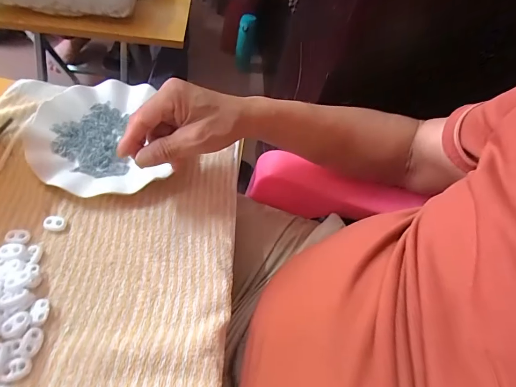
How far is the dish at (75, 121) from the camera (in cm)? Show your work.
Edge pixels: (28, 164), (171, 165)
True size ≈ 17.7 cm
Size in pixels = √((171 − 28)² + (165 − 164)²) = 143 px
Focal length ≈ 340 px
Distance = focal length × true size / size in pixels = 340 × 17.7 / 143 = 42.1 cm
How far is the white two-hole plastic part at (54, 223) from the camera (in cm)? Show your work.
Edge pixels: (42, 224), (66, 223)
True size ≈ 2.4 cm
Size in pixels = √((66 − 42)² + (224 − 223)²) = 24 px
Distance = focal length × true size / size in pixels = 340 × 2.4 / 24 = 34.0 cm
